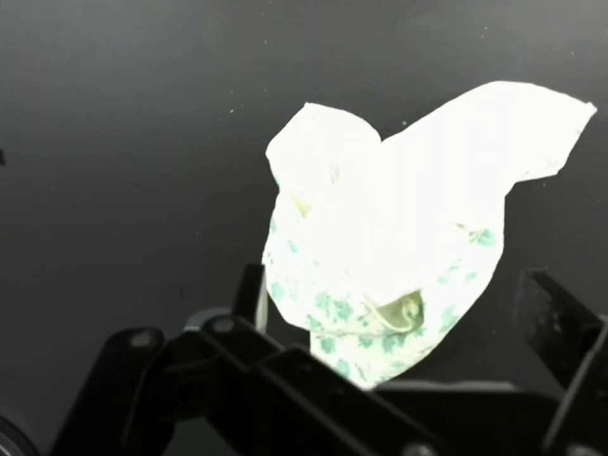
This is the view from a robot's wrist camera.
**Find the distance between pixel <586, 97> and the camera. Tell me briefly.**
297 mm, roughly.

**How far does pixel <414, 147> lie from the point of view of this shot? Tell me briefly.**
About 311 mm.

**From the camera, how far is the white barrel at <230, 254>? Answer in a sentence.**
There isn't a white barrel in this view.

